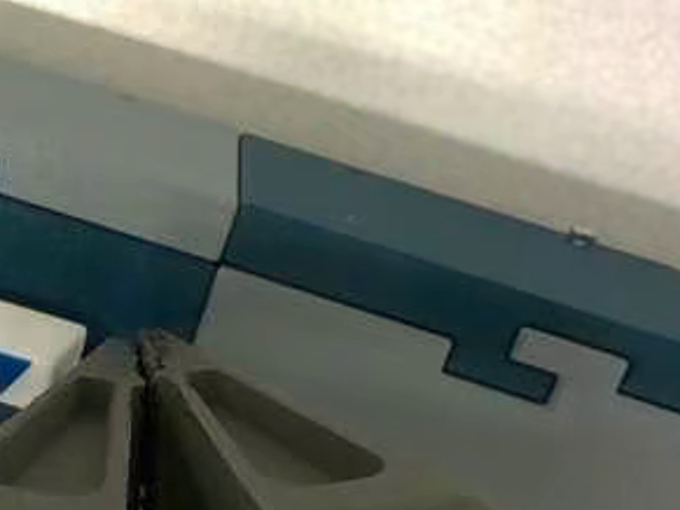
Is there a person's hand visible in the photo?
No, no person's hand is visible.
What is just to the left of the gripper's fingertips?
A white object with a blue patch
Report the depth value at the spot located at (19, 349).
0.143 m
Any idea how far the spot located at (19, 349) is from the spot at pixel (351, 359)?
0.050 m
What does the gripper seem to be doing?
Approaching a grey and blue panelled surface
